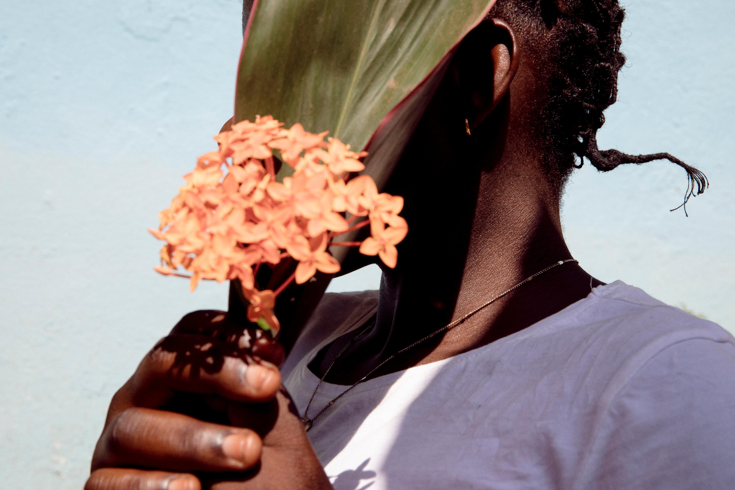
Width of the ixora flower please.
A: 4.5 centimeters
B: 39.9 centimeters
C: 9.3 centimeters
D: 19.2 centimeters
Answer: C
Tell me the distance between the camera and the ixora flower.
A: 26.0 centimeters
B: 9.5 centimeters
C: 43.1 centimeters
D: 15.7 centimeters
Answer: A
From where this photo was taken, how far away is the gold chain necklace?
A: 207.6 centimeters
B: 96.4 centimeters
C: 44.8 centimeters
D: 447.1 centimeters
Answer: C
